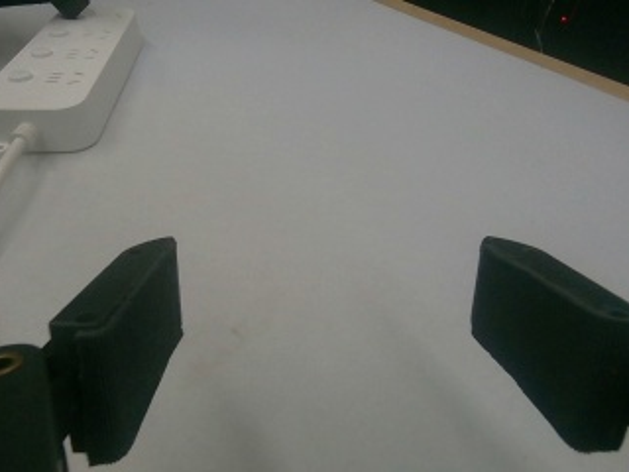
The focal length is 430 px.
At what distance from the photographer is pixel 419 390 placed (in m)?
0.178

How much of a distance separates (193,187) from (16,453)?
0.723 feet

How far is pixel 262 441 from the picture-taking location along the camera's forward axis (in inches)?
6.09

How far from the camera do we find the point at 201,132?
0.300 m

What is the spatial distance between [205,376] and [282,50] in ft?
1.170

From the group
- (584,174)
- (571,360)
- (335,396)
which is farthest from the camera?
(584,174)

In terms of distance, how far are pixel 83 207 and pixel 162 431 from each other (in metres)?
0.140

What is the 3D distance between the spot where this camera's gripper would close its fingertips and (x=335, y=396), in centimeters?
8.2

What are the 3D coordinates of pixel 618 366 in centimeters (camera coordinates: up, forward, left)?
(-2.1, 7.2, -4.8)

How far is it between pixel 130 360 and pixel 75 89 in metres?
0.263

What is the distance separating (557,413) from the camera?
0.081 meters

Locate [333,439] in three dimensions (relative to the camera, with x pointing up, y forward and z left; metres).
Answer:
(-0.075, 0.159, -0.007)

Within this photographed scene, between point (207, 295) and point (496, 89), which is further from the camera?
point (496, 89)

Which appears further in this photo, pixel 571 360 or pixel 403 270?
pixel 403 270

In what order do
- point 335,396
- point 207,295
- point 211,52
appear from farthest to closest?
point 211,52, point 207,295, point 335,396

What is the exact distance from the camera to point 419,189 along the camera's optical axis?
0.279m

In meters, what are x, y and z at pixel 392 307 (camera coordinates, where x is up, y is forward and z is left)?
(-0.034, 0.207, -0.036)

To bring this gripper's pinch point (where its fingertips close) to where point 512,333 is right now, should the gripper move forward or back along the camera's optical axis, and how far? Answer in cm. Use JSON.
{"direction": "back", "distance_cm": 2.2}

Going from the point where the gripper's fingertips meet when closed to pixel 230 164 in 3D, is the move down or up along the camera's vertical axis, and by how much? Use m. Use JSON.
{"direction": "up", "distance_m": 0.053}

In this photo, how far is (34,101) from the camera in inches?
9.93

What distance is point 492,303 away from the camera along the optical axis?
0.096 meters

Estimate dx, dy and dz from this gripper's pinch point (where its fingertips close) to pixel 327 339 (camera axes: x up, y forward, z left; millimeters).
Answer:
(-39, 77, -6)

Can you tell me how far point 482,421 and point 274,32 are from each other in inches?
16.92

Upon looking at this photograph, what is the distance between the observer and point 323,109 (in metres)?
0.345

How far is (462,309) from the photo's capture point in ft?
0.696

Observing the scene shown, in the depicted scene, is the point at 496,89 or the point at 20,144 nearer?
the point at 20,144

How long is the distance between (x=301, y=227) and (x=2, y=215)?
165 millimetres
